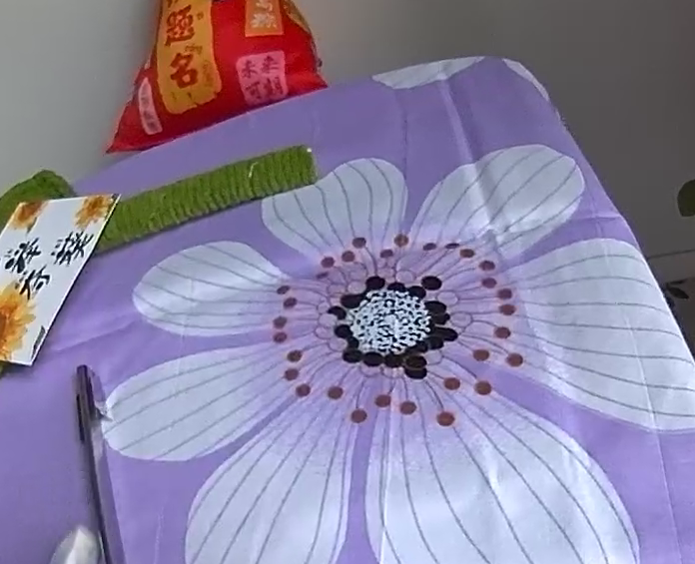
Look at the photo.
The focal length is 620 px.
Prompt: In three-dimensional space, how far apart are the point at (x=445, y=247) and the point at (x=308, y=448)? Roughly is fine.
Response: 11 cm

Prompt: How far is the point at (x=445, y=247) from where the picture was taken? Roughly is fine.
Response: 27 cm

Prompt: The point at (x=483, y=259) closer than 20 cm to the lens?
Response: no

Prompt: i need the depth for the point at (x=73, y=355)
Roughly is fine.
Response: 29 cm

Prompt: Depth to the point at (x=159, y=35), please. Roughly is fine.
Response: 46 cm

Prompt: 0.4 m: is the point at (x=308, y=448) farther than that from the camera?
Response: no

